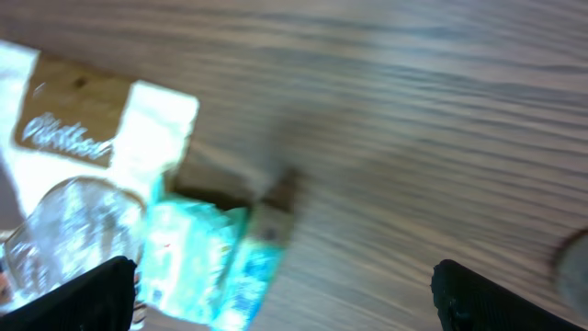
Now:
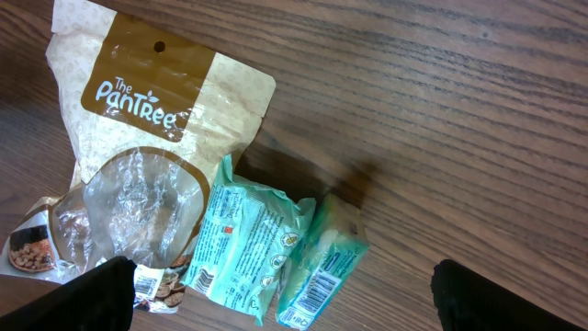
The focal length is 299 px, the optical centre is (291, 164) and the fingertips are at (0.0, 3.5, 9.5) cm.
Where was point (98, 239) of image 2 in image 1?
[50, 266]
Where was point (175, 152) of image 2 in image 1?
[108, 177]
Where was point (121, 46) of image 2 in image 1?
[45, 84]
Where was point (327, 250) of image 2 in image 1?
[246, 257]
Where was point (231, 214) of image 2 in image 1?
[168, 231]
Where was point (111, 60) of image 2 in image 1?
[36, 98]
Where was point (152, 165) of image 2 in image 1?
[88, 192]
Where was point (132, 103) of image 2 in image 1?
[63, 136]
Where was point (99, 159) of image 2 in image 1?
[38, 192]
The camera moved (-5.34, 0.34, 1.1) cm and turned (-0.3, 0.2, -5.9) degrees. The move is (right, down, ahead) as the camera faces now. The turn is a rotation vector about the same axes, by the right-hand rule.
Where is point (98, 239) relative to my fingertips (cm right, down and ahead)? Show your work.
Same point in image 1: (50, 266)
Lens distortion: small
Without the rotation = (50, 266) rotated by (0.3, -0.2, 5.9) degrees = (39, 239)
Disparity in x = 39 - 98 = -59 px
Pixels from centre = 39 - 291 = -252 px
Depth = (focal length * move right - pixels from centre * move ahead) / disparity = (299 * (-5.34) - (-252) * 1.1) / (-59) = (-1596.66 - (-277.2)) / (-59) = -1319.46 / (-59) = 22.4 cm
Right of the camera ~ -14.6 cm
Down from the camera ~ 5.7 cm
From the fingertips = (right, down, depth) - fingertips = (-14.6, 5.7, 22.4) - (0.0, 3.5, 9.5) = (-14.6, 2.2, 12.9) cm
Would the fingertips close on that exact spot? no
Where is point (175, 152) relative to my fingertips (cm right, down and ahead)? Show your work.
Same point in image 1: (108, 177)
Lens distortion: small
Without the rotation = (108, 177) rotated by (0.3, -0.2, 5.9) degrees = (106, 156)
Disparity in x = 106 - 175 = -69 px
Pixels from centre = 106 - 291 = -185 px
Depth = (focal length * move right - pixels from centre * move ahead) / disparity = (299 * (-5.34) - (-185) * 1.1) / (-69) = (-1596.66 - (-203.5)) / (-69) = -1393.16 / (-69) = 20.2 cm
Right of the camera = (x - centre x) * depth / focal length = (175 - 291) * 20.2 / 299 = -7.8 cm
Down from the camera = (y - centre y) * depth / focal length = (152 - 164) * 20.2 / 299 = -0.8 cm
From the fingertips = (right, down, depth) - fingertips = (-7.8, -0.8, 20.2) - (0.0, 3.5, 9.5) = (-7.8, -4.3, 10.7) cm
Would the fingertips close on that exact spot? no
